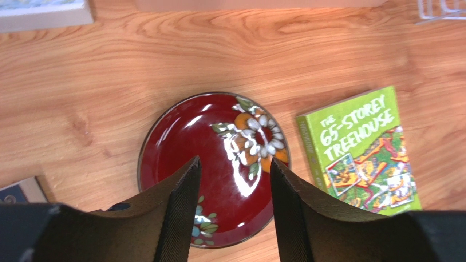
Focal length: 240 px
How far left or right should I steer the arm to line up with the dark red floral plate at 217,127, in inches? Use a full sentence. Taken left-right from the claw, the dark red floral plate at 217,127 is located 0.7 in left.
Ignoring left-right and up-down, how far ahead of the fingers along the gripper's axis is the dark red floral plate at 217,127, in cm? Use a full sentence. Moving straight along its axis, the tool tip reaches the level of the dark red floral plate at 217,127 after 7.7 cm.
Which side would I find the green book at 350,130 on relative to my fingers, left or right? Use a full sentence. Horizontally, the green book at 350,130 is offset from the gripper to the right.
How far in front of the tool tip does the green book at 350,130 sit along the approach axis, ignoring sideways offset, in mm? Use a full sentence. In the gripper's forward direction, the gap from the tips to the green book at 350,130 measures 103 mm.
